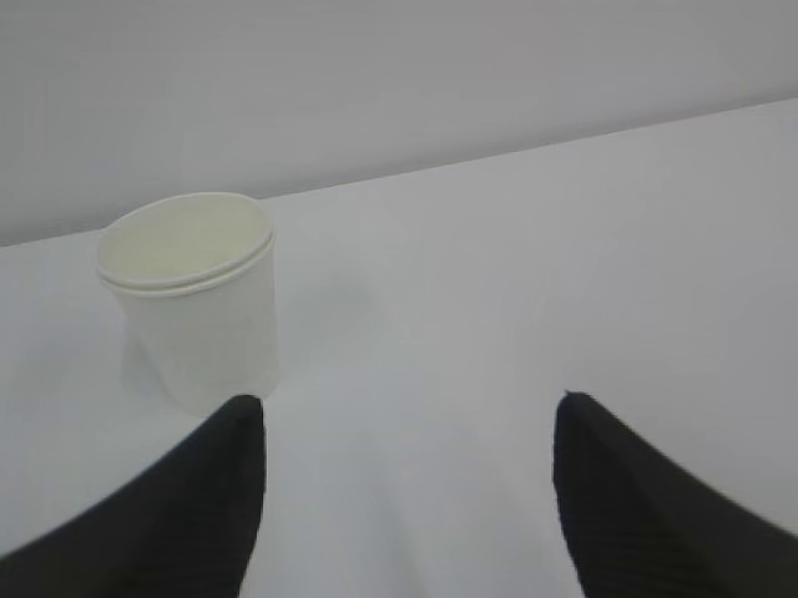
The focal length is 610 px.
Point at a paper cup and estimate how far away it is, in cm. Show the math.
Position in the image: (193, 300)
Edge pixels: (128, 325), (273, 278)
Apparent span = sqrt((273 - 128)**2 + (325 - 278)**2) = 152 px
Actual span ~ 6.2 cm
Depth = focal length * actual span / apparent span = 610 * 6.2 / 152 = 24.9 cm
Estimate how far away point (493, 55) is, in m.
0.470
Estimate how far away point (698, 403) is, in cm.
27.5
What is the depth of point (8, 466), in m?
0.264
